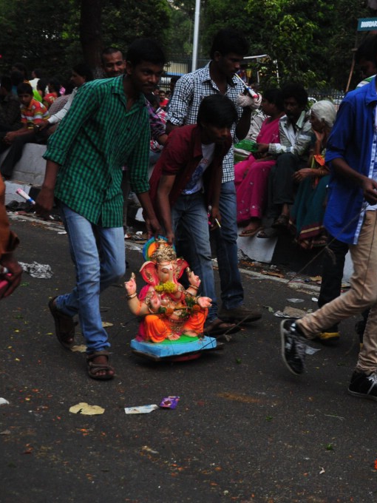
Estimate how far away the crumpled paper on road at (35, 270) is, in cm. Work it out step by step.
Opposite edges: (22, 268), (52, 272)
Real span ≈ 29.3 cm
Span in pixels = √((52 - 22)² + (272 - 268)²) = 30 px
Focal length ≈ 830 px
Distance = focal length · real span / span in pixels = 830 · 29.3 / 30 = 810.6 cm
